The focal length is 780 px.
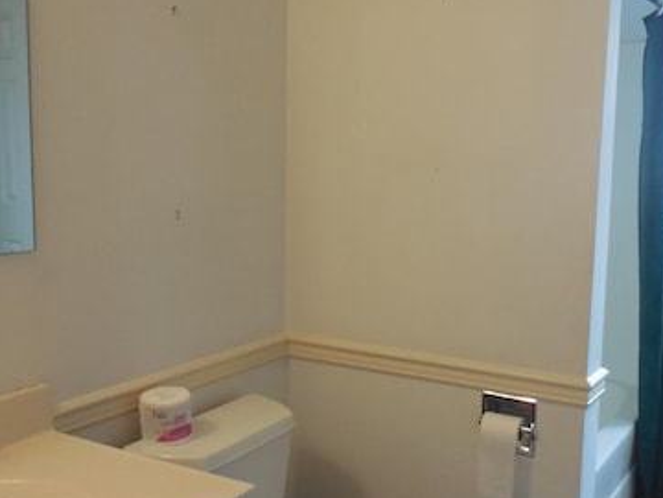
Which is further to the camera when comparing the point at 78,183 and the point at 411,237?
the point at 411,237

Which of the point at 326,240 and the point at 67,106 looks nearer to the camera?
the point at 67,106

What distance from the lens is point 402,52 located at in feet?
7.14

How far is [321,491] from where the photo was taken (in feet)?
8.11

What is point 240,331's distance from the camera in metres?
2.26

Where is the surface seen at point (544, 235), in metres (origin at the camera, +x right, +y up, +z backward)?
(0.56, 0.04, -2.02)

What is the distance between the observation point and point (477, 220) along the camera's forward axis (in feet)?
6.93

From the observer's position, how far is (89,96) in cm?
176

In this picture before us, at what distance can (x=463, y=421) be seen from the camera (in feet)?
7.19

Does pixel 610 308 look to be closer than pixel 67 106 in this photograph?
No

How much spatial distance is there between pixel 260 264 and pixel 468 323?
24.8 inches

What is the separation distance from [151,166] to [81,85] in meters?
0.26

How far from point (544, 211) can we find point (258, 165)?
0.82m

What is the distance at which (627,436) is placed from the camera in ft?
9.53

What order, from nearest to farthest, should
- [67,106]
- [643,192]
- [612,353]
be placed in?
1. [67,106]
2. [643,192]
3. [612,353]

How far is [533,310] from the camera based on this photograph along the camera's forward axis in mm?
2056

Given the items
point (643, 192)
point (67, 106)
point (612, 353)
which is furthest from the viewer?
point (612, 353)

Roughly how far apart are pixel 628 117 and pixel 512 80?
58.6 inches

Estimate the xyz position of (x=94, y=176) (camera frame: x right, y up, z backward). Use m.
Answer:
(-0.52, 0.16, -1.79)

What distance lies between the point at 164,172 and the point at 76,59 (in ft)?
1.11

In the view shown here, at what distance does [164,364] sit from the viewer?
2003 millimetres

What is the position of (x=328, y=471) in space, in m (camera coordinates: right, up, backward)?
(-0.01, -0.69, -2.45)

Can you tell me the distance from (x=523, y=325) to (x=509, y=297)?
8 centimetres
